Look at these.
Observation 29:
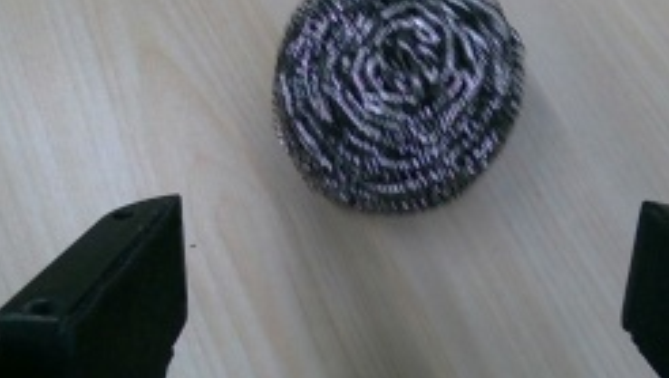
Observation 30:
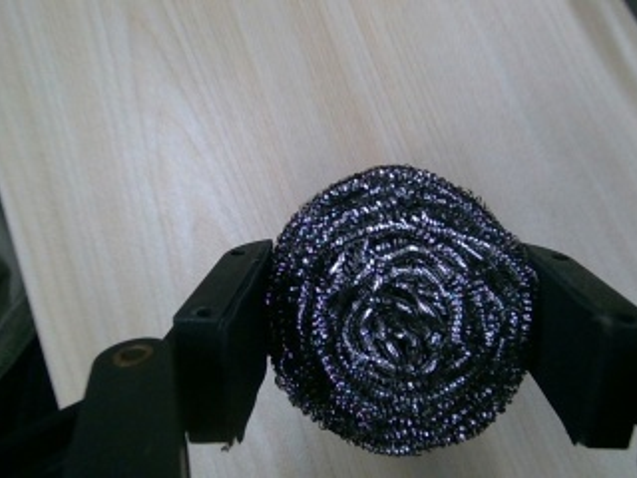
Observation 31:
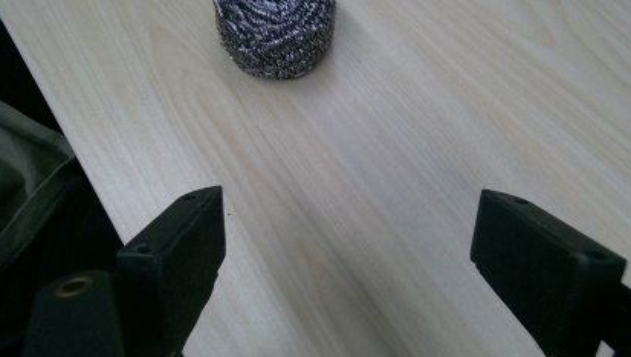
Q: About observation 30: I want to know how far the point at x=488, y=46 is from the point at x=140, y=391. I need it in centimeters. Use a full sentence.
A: The direct distance between the point at x=488, y=46 and the point at x=140, y=391 works out to 15.0 cm.
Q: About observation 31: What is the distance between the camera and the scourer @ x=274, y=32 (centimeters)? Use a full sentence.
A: The scourer @ x=274, y=32 is at a depth of 14.6 cm.
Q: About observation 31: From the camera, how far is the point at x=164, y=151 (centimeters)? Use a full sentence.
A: Measured from the camera, the point at x=164, y=151 is 16.9 cm away.
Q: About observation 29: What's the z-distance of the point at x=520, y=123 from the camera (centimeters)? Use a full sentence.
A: Measured from the camera, the point at x=520, y=123 is 16.6 cm away.
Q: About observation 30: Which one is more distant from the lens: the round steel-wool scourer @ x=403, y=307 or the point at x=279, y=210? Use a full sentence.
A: Ranking the round steel-wool scourer @ x=403, y=307 and the point at x=279, y=210 by depth, the farther comes out as the point at x=279, y=210.
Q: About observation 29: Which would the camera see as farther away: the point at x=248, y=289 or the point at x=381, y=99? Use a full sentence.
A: Of the point at x=248, y=289 and the point at x=381, y=99, the one with the larger depth is the point at x=248, y=289.
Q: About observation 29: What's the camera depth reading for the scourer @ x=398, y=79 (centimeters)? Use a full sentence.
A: The distance between the lens and the scourer @ x=398, y=79 is 12.8 cm.
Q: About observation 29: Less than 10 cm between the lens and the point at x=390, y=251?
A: no
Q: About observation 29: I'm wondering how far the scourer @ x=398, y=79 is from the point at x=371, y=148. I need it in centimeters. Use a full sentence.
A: The Euclidean distance from the point at x=371, y=148 to the scourer @ x=398, y=79 measures 1.6 cm.
